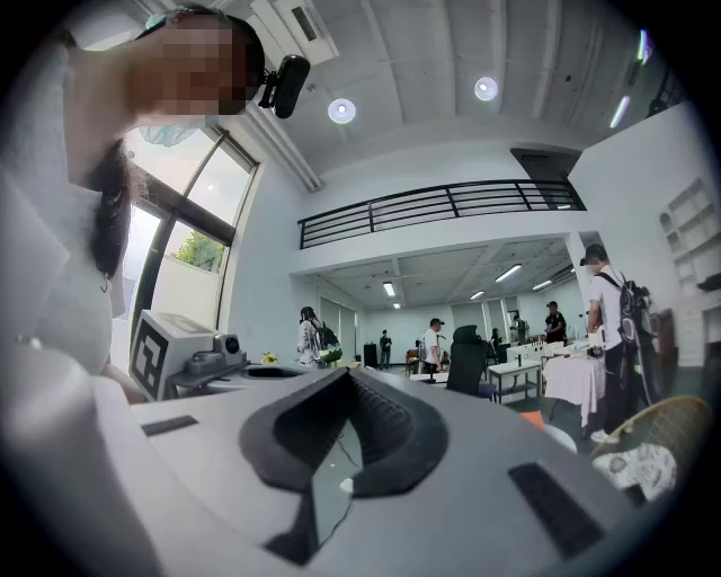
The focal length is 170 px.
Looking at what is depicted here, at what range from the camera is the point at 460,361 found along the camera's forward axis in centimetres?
145.2

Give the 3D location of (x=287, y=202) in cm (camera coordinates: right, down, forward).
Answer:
(-144.5, -186.5, 331.7)

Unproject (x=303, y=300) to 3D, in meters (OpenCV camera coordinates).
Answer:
(-1.096, 0.258, 3.561)

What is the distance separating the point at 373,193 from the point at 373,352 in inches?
195.21

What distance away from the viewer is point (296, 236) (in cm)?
354.7

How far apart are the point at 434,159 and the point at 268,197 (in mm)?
3591

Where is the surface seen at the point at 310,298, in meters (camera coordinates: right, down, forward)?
(-1.015, 0.224, 3.820)

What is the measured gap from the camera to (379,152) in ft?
11.150

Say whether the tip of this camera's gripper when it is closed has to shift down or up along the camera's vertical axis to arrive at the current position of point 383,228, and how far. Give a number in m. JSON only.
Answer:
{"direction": "up", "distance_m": 1.181}

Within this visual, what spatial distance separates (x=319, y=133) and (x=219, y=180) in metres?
2.509

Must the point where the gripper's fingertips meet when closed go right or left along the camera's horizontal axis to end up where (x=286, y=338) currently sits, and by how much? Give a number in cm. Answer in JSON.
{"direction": "left", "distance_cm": 122.8}

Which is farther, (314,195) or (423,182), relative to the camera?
(314,195)

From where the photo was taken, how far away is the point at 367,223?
316.4 cm

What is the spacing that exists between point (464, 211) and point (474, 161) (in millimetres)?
1528

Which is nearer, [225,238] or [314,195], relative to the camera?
[225,238]

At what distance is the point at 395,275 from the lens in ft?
12.529

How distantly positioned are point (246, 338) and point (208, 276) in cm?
104.3

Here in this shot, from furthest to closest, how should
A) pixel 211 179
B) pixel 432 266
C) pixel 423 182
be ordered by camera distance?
pixel 432 266 > pixel 423 182 > pixel 211 179

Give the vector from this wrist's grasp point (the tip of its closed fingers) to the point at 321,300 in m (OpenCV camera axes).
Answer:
(-0.888, 0.273, 4.439)

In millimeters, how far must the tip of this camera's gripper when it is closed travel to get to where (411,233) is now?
2837

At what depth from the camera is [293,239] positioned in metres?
3.426

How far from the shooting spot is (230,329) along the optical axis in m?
1.892

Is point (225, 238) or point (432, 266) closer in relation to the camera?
point (225, 238)

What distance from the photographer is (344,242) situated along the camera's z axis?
117.76 inches

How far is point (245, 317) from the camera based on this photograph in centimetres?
214.9

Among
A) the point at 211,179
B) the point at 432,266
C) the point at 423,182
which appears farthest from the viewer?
the point at 432,266

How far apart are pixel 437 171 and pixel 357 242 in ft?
7.819
